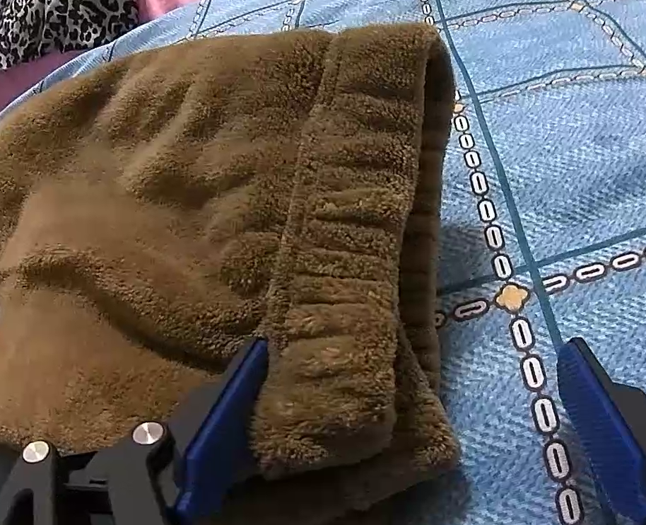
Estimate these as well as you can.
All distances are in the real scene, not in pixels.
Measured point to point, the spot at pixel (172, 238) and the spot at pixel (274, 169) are 4.2 cm apart.
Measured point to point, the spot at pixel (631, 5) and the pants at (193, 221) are 35.5 cm apart.
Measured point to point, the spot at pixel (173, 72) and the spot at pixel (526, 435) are 19.5 cm apart.
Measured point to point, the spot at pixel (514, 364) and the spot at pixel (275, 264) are 8.4 cm apart.
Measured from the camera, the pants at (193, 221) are 14.1 cm away.
